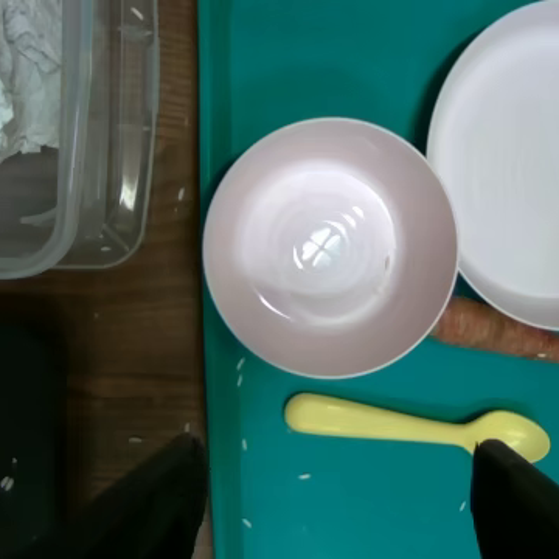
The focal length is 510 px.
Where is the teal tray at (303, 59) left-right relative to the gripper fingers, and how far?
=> Left 0.8 inches
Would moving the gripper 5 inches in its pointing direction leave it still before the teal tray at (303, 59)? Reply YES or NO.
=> YES
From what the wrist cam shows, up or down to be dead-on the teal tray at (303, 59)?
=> Up
